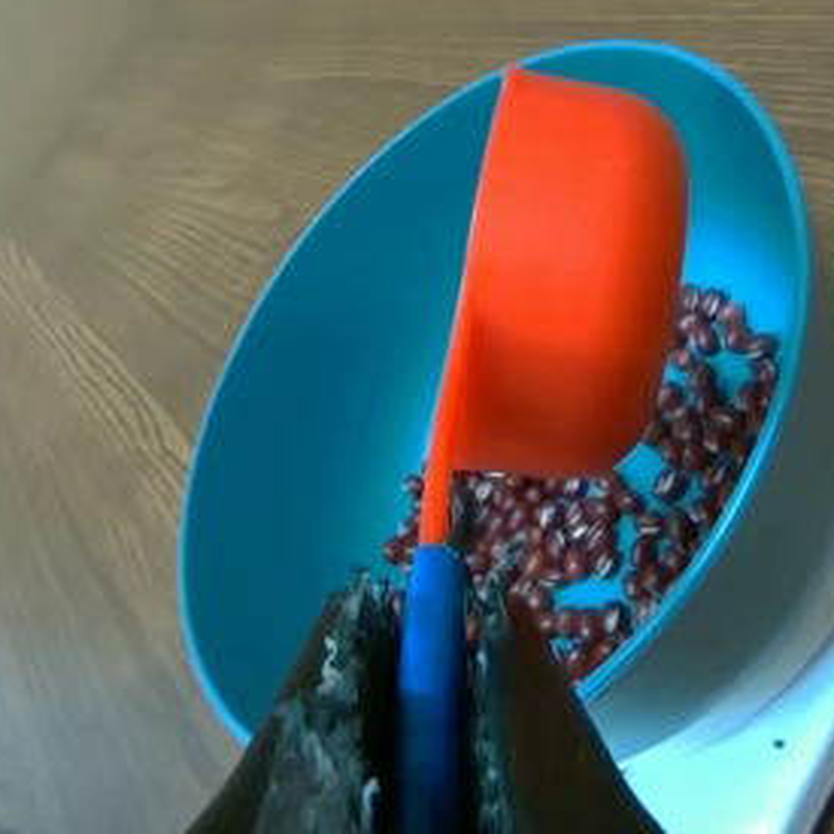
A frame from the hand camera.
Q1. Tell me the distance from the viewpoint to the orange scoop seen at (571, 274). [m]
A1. 0.127 m

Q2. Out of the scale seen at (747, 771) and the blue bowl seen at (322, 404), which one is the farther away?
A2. the blue bowl

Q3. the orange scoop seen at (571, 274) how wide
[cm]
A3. 2.9 cm

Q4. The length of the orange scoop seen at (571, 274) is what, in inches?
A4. 2.2 in

